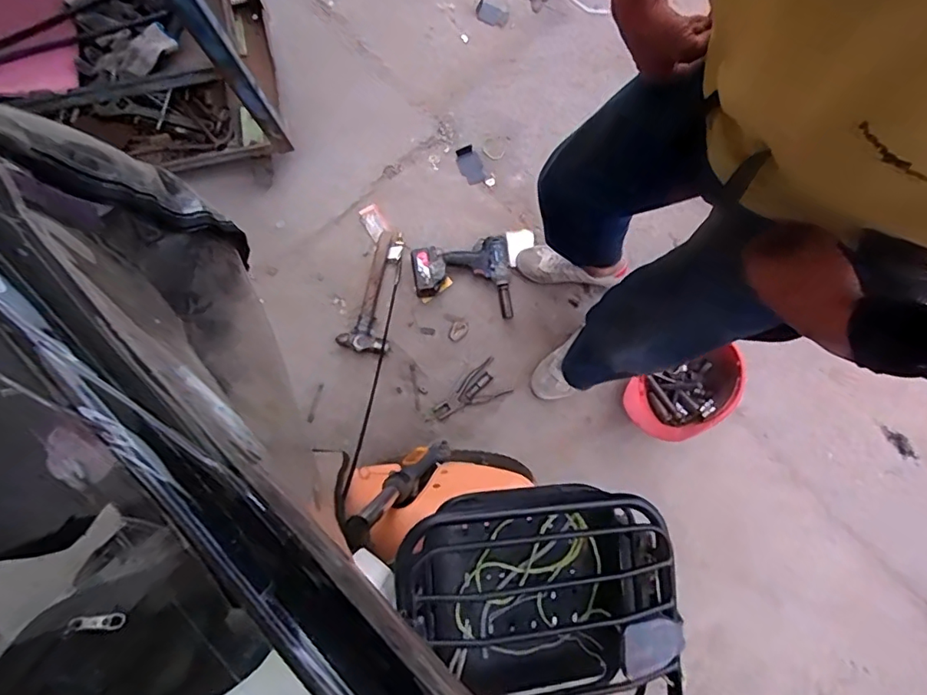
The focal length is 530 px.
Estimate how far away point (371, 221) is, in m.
1.34
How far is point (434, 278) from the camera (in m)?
1.22
